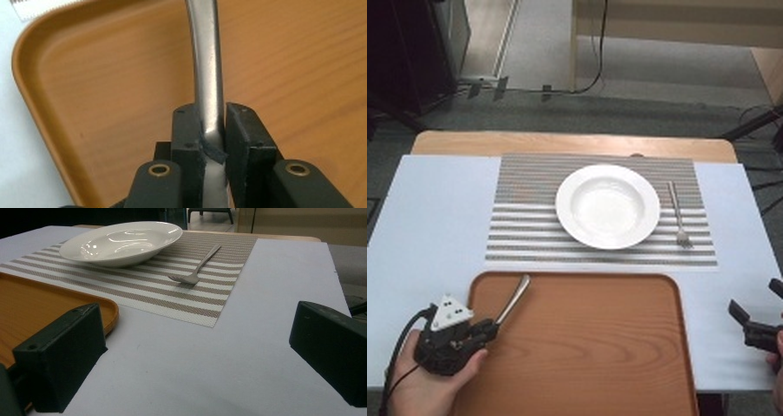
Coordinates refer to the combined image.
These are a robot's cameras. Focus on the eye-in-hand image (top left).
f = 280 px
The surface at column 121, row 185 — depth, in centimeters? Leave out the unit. 12.1
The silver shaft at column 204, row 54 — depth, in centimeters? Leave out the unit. 10.2
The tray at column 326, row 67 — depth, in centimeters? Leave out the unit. 17.4
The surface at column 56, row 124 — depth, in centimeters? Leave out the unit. 12.9
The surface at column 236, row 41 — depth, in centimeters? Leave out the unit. 17.3
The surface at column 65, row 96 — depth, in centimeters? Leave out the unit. 13.8
